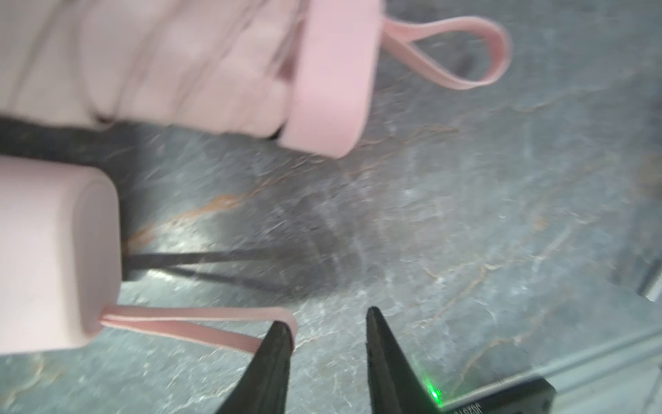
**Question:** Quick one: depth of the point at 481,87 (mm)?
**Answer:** Approx. 116 mm.

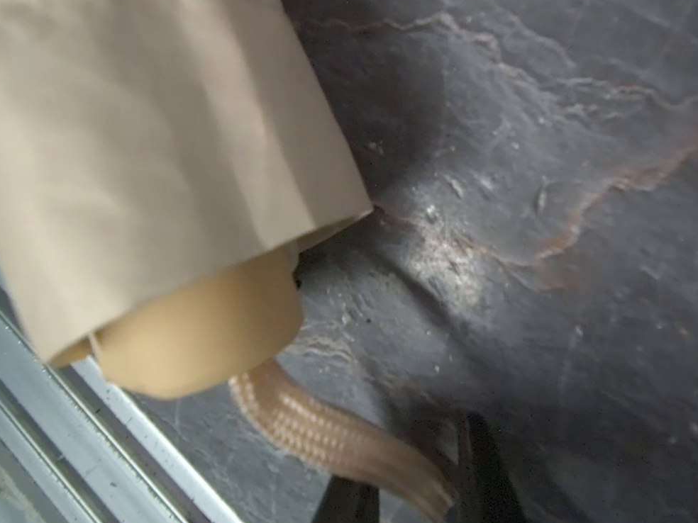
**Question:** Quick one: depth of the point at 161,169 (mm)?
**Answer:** Approx. 62 mm.

